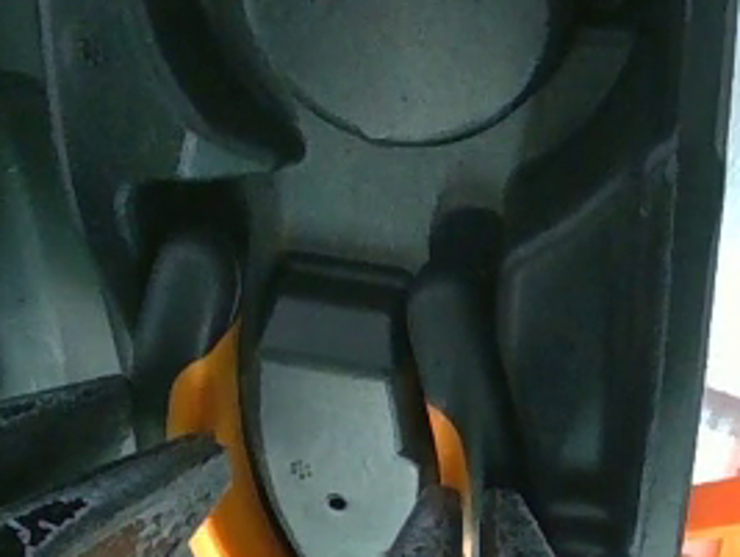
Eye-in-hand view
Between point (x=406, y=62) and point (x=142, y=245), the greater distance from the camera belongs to point (x=142, y=245).
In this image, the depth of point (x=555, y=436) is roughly 13 cm.
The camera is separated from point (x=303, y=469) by 15 cm.
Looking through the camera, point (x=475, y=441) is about 14 cm away.
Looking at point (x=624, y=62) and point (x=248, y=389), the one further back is point (x=248, y=389).
